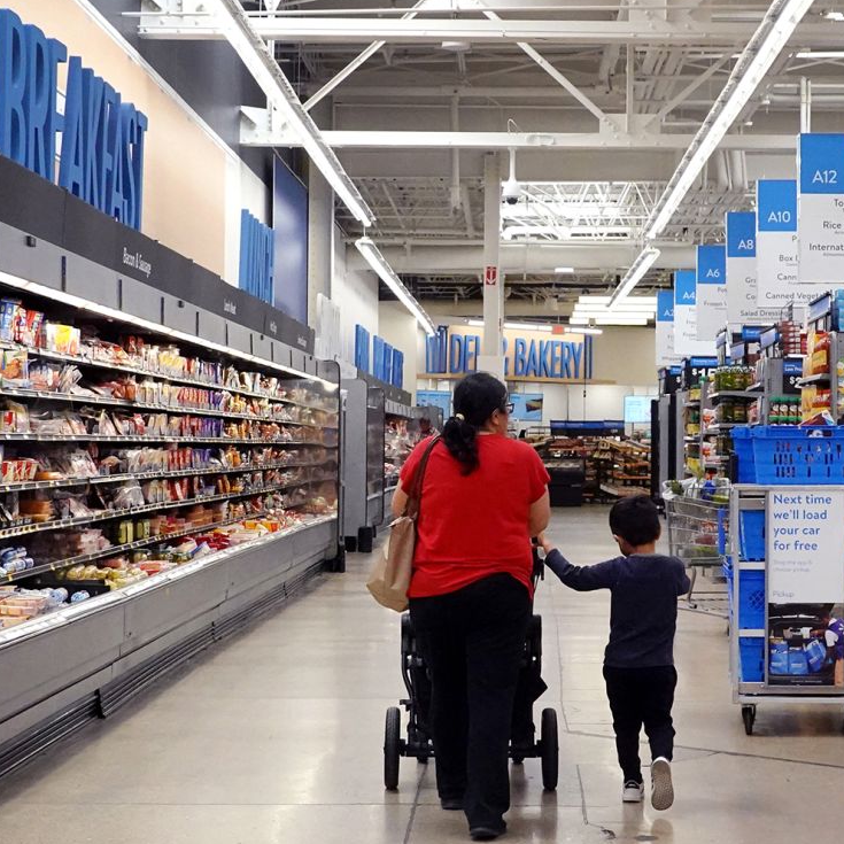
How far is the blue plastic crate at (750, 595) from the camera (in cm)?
683.2
